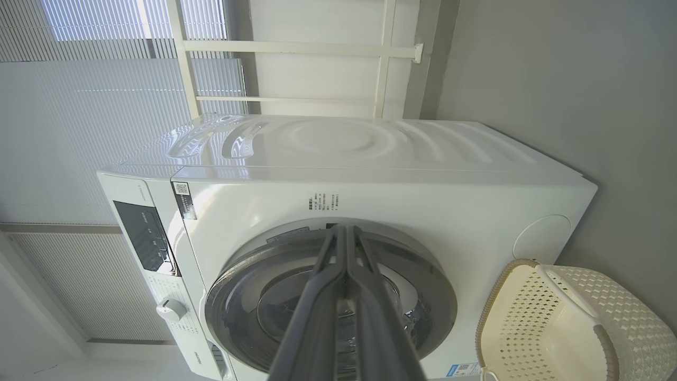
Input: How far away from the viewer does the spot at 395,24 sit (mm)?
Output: ~1048 mm
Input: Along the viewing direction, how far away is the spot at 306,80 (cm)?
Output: ~111.8 cm
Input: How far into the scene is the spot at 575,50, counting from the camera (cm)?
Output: ~47.3 cm
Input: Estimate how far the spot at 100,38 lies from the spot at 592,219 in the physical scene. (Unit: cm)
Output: ~172.9 cm
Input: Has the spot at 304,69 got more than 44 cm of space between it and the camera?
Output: Yes
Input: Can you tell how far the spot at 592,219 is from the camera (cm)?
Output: ~44.3 cm
